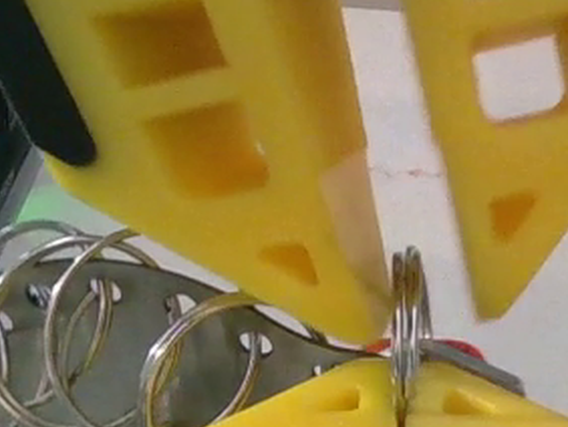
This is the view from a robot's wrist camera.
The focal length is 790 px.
Q1. In this picture, how far from the camera is the spot at pixel <3, 31>?
A. 3.0 in B. 4.4 in
A1. A

Q2. does the spot at pixel <466, 9> sit further than 4 in away from the lens
A. No B. Yes
A2. A

Q3. What is the distance between the camera and the spot at pixel <19, 152>?
A. 16.4 in B. 8.1 in
A3. A

Q4. How far away does the spot at pixel <236, 43> sit from the point where this was shot?
A. 0.4 in B. 2.8 in C. 1.4 in D. 0.7 in
A4. B

Q5. In this photo, does the spot at pixel <146, 224> lie less than 1.5 in from the point the shot was taken from?
A. Yes B. No
A5. B

Q6. Guess how far the spot at pixel <295, 186> is from the lens.
A. 1.7 in B. 3.1 in
A6. B

Q7. What distance is the spot at pixel <428, 29> from the camera at?
A. 6.1 in B. 9.3 in C. 2.6 in D. 4.0 in
A7. C

Q8. Distance of the spot at pixel <19, 152> relative to the spot at pixel <295, 186>?
A. 23.9 in B. 14.4 in
A8. B

